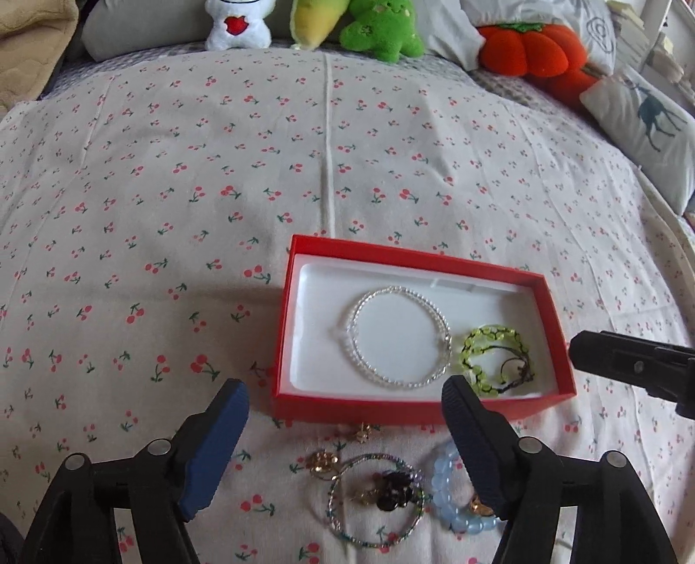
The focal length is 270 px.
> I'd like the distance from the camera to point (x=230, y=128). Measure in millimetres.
298 millimeters
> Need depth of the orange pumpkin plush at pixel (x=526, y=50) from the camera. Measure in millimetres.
510 millimeters
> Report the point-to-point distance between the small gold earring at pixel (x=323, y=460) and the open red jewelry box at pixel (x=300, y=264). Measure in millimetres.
115 millimeters
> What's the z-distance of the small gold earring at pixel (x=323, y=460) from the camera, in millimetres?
164 millimeters
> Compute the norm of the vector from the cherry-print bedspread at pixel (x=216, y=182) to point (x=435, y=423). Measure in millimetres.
259 millimeters
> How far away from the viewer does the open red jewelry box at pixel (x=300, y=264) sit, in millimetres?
185 millimeters
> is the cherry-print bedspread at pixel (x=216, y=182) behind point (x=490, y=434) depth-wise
yes
